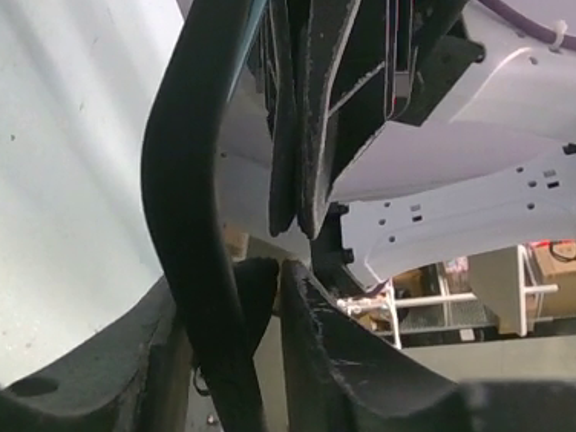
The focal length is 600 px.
Depth reading at pixel column 475, row 138?
34.4 inches

between pixel column 166, row 45 and pixel column 536, row 164 which is further from camera
Pixel column 166, row 45

Quick check: how far is pixel column 392, row 57 from pixel column 166, row 45?
16.0 inches

